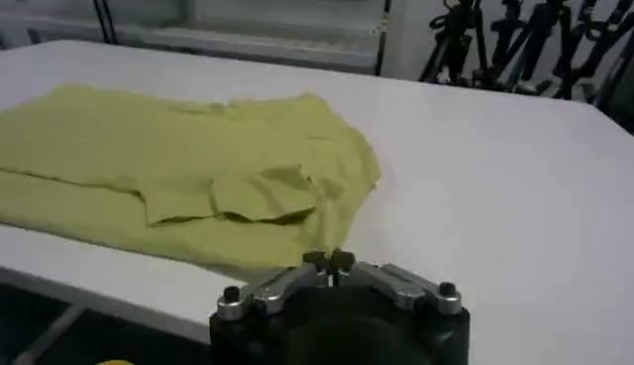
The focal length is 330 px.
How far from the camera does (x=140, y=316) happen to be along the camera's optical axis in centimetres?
22.1

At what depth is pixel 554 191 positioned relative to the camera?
0.349m

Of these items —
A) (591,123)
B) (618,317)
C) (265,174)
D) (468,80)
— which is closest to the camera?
(618,317)

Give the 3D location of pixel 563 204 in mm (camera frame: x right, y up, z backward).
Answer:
(246, -16, -331)

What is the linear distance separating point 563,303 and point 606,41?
1.326 m

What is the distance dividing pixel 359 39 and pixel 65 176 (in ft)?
3.836

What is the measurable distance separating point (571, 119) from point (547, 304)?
432 millimetres

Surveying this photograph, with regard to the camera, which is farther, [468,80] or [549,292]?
[468,80]

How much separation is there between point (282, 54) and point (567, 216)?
1022mm

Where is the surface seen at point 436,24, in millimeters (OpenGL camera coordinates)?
(442, 630, -1249)

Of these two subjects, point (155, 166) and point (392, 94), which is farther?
point (392, 94)

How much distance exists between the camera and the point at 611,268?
10.24 inches

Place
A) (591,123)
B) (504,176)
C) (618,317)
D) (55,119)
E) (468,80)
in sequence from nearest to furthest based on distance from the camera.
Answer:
(618,317)
(504,176)
(55,119)
(591,123)
(468,80)

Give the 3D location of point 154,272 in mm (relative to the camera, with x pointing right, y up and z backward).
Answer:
(-122, -61, -238)

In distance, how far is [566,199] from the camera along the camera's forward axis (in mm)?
338

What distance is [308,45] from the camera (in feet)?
3.821

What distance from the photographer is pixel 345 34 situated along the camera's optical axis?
1.333 m

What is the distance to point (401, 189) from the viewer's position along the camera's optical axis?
0.340m

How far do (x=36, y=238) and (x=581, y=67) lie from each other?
5.142 ft

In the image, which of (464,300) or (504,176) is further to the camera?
(504,176)

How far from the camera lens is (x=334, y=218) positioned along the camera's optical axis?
28.6 cm

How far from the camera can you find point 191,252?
250 mm

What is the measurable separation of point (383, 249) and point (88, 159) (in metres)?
0.331
